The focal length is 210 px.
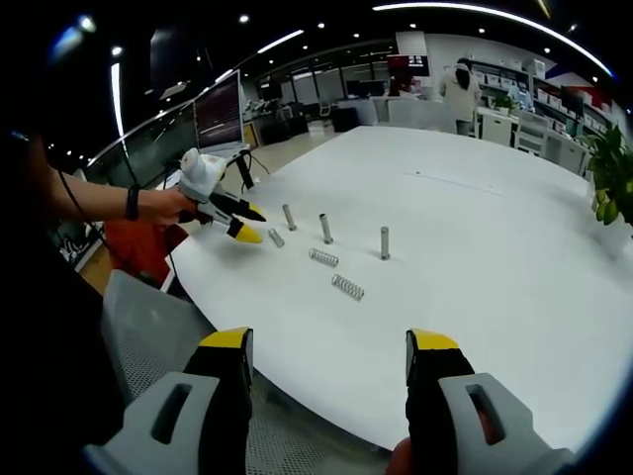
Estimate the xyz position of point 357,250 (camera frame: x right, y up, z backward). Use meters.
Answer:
(0.055, -0.015, -0.350)

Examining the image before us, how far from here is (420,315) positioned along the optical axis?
23.9 centimetres

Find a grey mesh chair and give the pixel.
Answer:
[149, 337]

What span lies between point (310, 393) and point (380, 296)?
15.8cm

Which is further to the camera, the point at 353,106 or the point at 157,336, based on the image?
the point at 353,106

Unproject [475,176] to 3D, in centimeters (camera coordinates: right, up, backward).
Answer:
(43.8, 19.0, -47.4)

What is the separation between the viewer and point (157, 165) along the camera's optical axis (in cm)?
395.3

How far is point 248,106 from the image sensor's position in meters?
4.48

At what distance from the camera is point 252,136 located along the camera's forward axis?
176.74 inches

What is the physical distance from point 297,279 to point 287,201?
0.27 meters

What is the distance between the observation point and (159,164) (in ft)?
13.07

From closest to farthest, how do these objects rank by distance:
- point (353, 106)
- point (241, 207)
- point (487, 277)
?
point (487, 277) < point (241, 207) < point (353, 106)

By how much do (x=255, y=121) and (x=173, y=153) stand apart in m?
2.42

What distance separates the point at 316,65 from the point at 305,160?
5417 mm

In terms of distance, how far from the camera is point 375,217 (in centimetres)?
41.1

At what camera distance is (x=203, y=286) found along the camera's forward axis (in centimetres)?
35.5

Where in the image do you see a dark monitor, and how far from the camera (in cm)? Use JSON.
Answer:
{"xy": [220, 113], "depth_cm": 51.5}

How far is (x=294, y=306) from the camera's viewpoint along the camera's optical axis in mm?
290

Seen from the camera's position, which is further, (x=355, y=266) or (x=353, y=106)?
(x=353, y=106)
